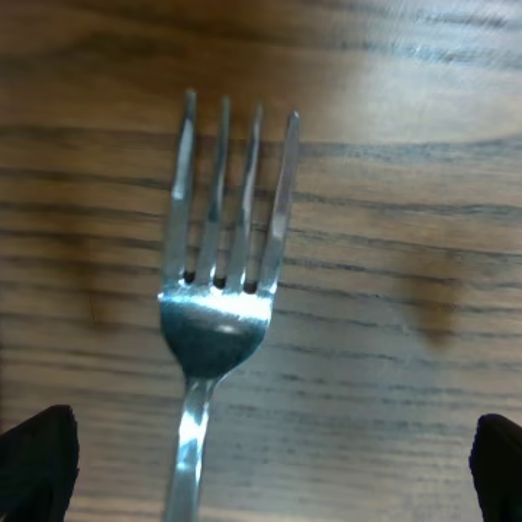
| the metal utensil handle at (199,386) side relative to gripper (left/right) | Left |
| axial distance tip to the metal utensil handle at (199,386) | 1.9 cm |
